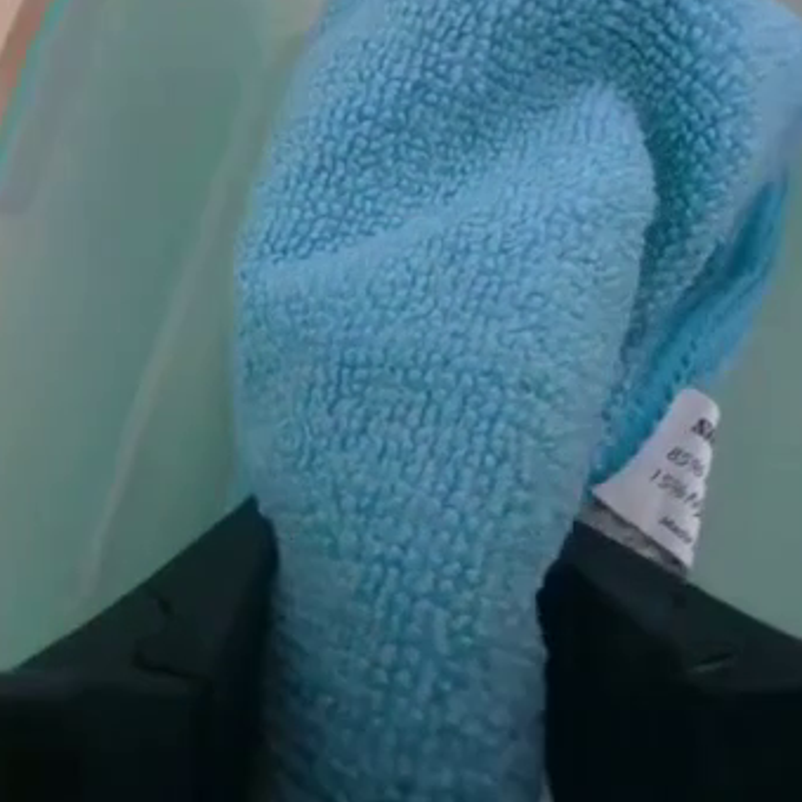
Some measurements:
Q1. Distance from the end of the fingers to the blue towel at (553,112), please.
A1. ~5.7 cm

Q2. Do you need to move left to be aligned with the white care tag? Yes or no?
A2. no

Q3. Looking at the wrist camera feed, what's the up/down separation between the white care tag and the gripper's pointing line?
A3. up: 0.4 cm

